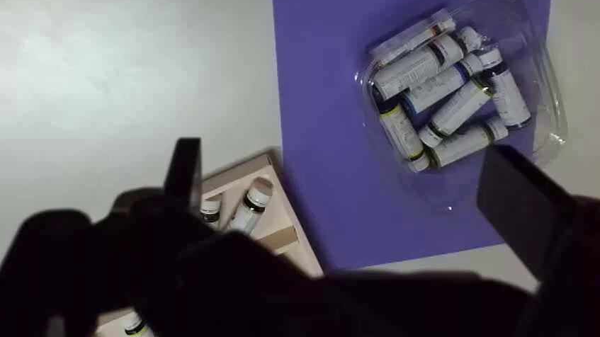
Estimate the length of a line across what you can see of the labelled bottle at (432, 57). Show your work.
Physical size: about 10.2 cm
Edges: (376, 89), (477, 33)
Size in pixels = sqrt((477 - 376)^2 + (89 - 33)^2) = 115 px
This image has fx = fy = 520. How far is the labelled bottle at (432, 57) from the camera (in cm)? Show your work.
Depth = focal length * physical size / size in pixels = 520 * 10.2 / 115 = 46.1 cm
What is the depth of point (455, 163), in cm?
52.9
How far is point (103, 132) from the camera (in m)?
0.472
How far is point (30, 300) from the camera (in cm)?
8.6
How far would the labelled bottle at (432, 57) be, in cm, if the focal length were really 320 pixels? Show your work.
Depth = focal length * physical size / size in pixels = 320 * 10.2 / 115 = 28.4 cm
